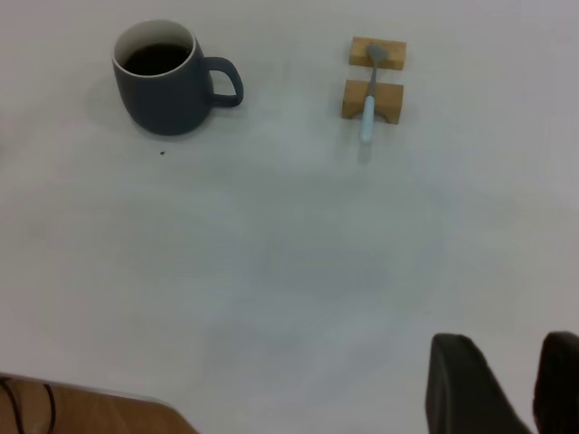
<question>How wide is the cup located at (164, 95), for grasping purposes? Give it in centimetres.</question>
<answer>9.5 centimetres or so.</answer>
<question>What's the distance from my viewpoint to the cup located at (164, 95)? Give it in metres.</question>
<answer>Maybe 0.533 metres.</answer>
